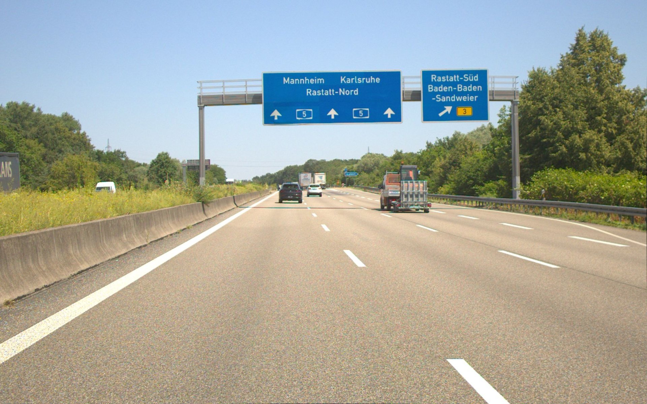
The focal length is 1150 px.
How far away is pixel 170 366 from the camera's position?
32.0 ft

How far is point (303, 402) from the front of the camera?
816cm

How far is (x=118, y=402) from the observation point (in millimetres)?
8085

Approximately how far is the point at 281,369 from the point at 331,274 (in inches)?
404

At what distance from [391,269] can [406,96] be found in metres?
56.0

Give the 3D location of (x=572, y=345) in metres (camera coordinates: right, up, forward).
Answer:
(2.47, -1.44, 11.34)

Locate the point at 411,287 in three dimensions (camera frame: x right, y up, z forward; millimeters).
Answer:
(1379, -1348, 17566)

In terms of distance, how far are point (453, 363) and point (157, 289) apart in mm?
7572

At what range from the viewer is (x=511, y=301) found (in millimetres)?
15549

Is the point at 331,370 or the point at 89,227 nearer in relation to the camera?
the point at 331,370

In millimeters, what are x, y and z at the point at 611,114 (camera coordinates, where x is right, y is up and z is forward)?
(19908, 5715, 79198)

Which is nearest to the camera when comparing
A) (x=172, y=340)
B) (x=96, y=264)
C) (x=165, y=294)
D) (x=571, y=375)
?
(x=571, y=375)

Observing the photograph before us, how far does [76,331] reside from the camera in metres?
12.0

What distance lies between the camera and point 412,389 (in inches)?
342

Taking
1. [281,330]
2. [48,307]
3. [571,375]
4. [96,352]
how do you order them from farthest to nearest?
[48,307] → [281,330] → [96,352] → [571,375]

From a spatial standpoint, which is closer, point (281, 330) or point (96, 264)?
point (281, 330)

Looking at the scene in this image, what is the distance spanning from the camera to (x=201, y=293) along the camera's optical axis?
1628 centimetres

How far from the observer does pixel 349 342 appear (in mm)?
11362

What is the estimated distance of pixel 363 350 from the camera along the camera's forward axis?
1081 centimetres

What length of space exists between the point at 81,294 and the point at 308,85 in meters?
61.2

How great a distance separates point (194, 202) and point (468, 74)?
37.9m

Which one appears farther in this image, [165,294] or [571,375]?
[165,294]

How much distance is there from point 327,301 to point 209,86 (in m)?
62.4
